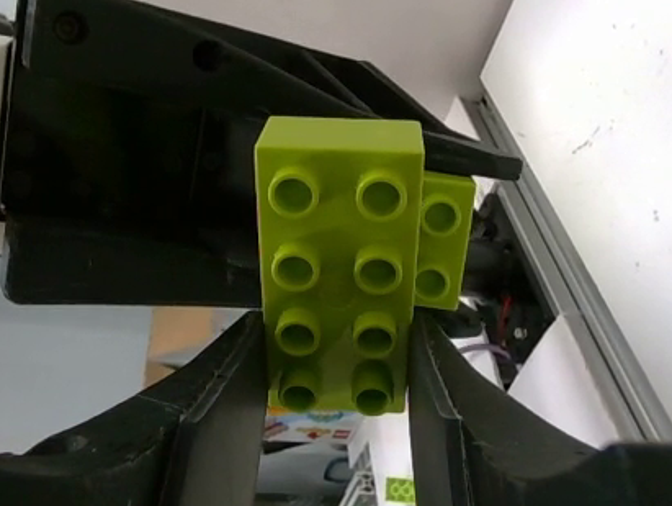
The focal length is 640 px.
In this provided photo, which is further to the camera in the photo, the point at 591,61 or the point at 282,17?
the point at 282,17

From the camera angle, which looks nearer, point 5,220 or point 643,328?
point 5,220

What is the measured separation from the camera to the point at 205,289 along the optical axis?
0.175 metres

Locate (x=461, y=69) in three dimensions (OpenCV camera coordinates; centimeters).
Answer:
(16.5, -24.0, 82.8)

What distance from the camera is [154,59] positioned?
15.9cm

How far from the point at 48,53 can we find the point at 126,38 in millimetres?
18

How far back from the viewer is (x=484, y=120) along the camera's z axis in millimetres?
800

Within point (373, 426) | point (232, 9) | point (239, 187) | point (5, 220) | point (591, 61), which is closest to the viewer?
point (5, 220)

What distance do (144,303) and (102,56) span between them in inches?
2.54

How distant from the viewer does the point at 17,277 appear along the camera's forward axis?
6.55 inches

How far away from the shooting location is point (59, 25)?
154 millimetres

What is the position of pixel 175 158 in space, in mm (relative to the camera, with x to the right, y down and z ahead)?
(-46, -28, 187)

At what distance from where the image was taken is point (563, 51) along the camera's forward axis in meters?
0.632

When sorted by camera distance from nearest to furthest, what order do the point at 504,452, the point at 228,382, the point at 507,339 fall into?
the point at 504,452, the point at 228,382, the point at 507,339

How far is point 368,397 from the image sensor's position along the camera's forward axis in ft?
0.472

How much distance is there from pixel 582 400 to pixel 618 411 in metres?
0.040

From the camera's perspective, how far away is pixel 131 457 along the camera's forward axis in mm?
67

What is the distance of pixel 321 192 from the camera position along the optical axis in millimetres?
121

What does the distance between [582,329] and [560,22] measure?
1.050 ft

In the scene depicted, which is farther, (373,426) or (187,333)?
(373,426)

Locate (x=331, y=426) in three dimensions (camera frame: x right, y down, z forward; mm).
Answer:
(-7, 284, 1059)

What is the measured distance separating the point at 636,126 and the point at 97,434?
0.524 meters

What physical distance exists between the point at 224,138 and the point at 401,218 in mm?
88
